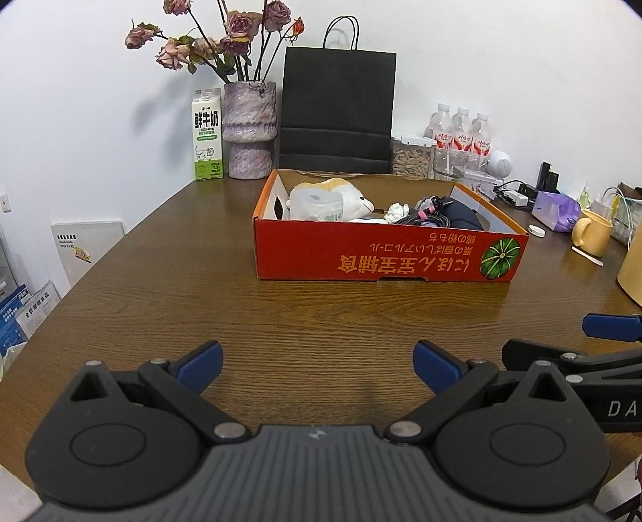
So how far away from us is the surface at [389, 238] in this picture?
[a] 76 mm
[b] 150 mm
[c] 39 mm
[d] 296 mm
d
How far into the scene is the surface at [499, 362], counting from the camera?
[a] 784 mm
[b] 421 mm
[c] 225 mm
c
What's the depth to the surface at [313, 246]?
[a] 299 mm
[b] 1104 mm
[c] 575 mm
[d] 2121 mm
a
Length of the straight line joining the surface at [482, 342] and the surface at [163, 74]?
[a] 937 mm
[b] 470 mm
a
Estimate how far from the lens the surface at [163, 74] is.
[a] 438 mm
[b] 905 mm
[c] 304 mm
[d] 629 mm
d
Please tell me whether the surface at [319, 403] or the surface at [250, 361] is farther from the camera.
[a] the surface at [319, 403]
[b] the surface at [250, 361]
b
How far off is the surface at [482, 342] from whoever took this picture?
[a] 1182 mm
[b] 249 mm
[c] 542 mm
b
